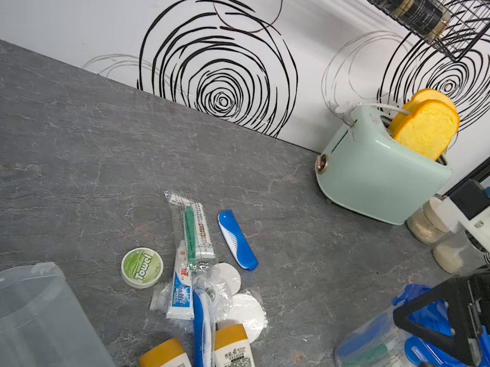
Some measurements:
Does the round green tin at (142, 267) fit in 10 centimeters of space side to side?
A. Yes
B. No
A
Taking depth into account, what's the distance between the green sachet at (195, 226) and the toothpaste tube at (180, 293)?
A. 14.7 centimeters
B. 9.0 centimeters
B
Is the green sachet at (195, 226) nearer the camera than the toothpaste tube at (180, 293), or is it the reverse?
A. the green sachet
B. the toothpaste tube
B
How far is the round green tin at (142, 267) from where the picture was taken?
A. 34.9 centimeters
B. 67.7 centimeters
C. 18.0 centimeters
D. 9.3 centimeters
A
